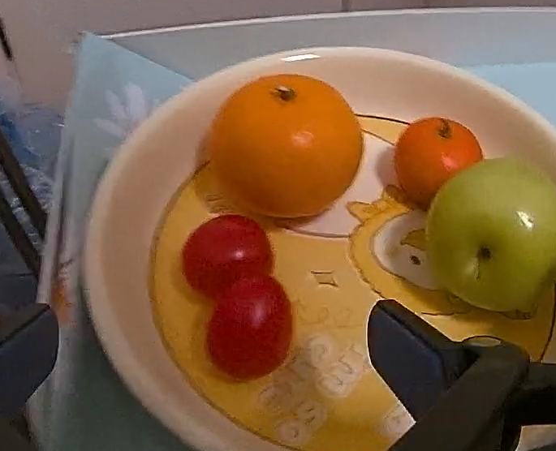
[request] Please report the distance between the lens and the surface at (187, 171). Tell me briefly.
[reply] I'd say 255 mm.
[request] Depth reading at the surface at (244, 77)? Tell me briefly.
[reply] 264 mm from the camera.
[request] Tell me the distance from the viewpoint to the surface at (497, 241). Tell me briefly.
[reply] It's about 190 mm away.
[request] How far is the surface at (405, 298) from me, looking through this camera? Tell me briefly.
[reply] About 227 mm from the camera.
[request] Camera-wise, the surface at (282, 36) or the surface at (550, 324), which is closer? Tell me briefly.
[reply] The surface at (550, 324) is closest.
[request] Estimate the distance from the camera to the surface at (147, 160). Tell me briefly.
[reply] I'd say 239 mm.
